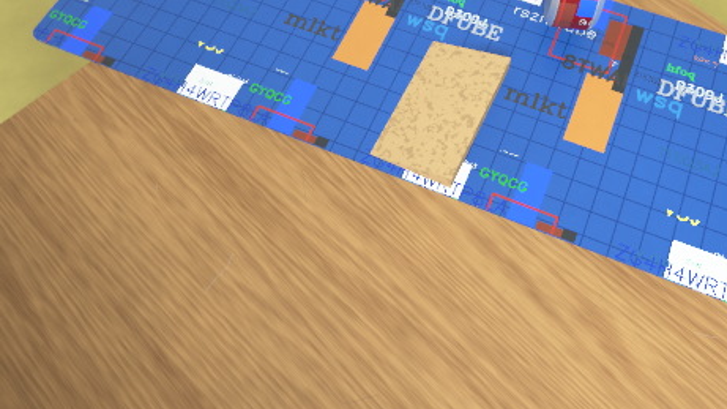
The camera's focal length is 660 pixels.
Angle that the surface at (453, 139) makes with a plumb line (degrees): 77
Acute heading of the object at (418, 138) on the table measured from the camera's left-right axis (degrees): 63
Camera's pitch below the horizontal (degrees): 67
